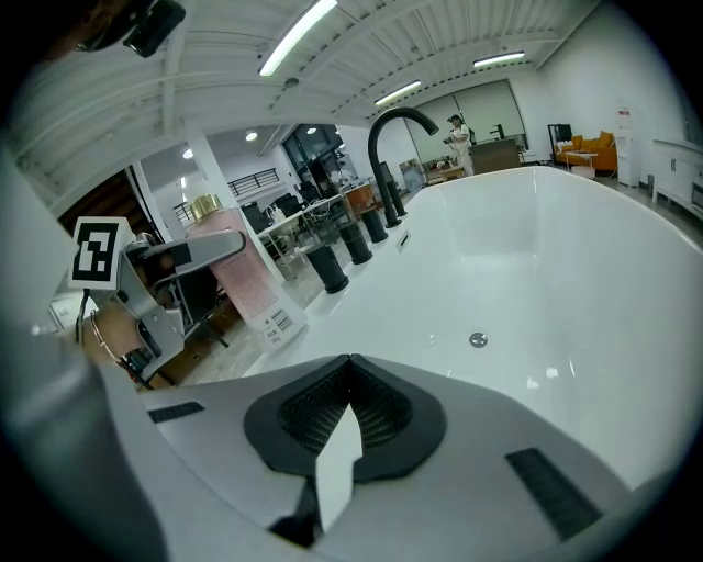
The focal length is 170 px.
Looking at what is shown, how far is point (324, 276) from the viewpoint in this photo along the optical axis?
11.12 inches

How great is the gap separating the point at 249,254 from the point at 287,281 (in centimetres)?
231.5

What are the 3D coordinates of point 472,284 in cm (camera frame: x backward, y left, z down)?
(-73.8, -59.9, 3.5)

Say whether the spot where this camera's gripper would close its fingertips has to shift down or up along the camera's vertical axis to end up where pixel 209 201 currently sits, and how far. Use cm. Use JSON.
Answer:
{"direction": "up", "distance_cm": 14.8}

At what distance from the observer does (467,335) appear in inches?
21.91

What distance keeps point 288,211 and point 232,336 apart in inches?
118.90

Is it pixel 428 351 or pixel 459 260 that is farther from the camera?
pixel 459 260

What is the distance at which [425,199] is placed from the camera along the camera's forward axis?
694 millimetres

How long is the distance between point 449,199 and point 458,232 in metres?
0.20

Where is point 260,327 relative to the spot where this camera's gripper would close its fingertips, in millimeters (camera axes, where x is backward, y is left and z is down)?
(-80, 109, 9)

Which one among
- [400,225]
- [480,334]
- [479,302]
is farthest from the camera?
[479,302]

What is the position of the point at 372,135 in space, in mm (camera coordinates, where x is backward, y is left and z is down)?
(-343, -47, -360)

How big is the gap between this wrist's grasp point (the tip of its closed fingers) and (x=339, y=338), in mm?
157

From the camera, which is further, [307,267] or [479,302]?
[307,267]

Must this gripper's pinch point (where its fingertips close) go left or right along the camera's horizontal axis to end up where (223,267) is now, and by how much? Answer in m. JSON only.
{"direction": "left", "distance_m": 0.143}

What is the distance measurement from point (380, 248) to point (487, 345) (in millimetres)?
536

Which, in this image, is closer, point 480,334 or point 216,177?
point 480,334

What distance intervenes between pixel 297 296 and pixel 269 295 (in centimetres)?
166.2

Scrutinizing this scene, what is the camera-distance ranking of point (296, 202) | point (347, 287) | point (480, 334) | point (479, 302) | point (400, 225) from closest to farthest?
1. point (347, 287)
2. point (400, 225)
3. point (480, 334)
4. point (479, 302)
5. point (296, 202)

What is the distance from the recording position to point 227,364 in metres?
1.17

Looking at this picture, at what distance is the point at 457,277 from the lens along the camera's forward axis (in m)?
0.82

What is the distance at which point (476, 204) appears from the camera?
761 mm

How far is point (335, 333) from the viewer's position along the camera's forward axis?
0.822 feet

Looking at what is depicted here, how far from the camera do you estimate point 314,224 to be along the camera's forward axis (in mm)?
3066

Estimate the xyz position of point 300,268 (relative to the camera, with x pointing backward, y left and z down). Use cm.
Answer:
(-257.9, 86.3, -15.2)

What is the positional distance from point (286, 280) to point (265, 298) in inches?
93.96

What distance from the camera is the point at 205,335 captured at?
5.322ft
